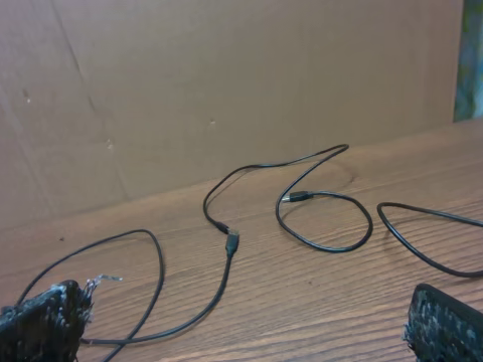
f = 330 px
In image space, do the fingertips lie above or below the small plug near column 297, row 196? Below.
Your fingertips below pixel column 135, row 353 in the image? No.
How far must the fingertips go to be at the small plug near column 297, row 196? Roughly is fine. 417 millimeters.
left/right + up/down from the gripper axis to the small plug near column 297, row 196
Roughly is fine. Right by 66 millimeters; down by 163 millimeters.
